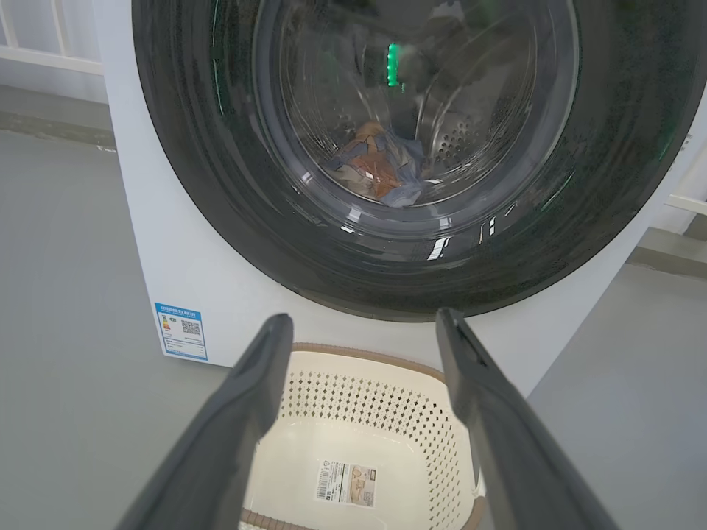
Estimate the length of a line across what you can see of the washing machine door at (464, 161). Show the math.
Physical span ≈ 47.0 cm
Endpoints: (169, 161), (672, 161)
Span in pixels = 672 - 169 = 503 px
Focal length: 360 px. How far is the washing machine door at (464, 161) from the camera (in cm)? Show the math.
Distance from the camera = focal length × physical span / span in pixels = 360 × 47.0 / 503 = 33.6 cm
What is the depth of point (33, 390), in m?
0.490
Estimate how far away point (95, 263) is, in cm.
71.3
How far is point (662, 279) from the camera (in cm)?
120.0
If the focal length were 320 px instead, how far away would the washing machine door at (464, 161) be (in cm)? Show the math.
Distance from the camera = focal length × physical span / span in pixels = 320 × 47.0 / 503 = 29.9 cm
